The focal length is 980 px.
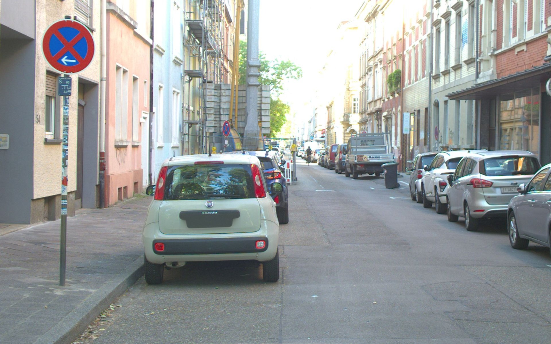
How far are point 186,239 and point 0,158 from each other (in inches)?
182

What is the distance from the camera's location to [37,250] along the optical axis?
45.2ft

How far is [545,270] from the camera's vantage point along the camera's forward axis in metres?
13.5

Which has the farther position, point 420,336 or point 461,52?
point 461,52

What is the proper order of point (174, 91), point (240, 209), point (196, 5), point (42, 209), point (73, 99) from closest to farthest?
1. point (240, 209)
2. point (42, 209)
3. point (73, 99)
4. point (174, 91)
5. point (196, 5)

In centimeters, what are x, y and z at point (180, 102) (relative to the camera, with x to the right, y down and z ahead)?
(-350, -249, 3710)

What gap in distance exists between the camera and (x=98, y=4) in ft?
73.3

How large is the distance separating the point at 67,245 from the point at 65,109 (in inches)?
206

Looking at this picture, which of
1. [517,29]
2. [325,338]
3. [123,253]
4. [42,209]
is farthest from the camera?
[517,29]

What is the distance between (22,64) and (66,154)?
8.13ft

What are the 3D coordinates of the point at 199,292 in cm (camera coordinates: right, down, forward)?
(-85, 140, 1120)

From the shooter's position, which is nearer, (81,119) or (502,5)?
(81,119)

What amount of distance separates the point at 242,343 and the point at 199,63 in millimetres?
38267

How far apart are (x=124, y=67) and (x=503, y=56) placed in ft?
52.8

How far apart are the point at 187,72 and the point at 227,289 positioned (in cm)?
2835

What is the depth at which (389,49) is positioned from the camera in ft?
249

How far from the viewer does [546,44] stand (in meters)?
29.8

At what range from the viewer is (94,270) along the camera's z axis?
11.9m

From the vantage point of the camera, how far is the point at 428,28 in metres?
55.4

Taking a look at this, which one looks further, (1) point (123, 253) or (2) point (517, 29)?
(2) point (517, 29)

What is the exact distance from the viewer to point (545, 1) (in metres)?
30.1

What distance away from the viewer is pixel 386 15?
7951cm

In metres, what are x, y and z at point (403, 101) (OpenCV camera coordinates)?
(8.82, -4.55, 66.82)
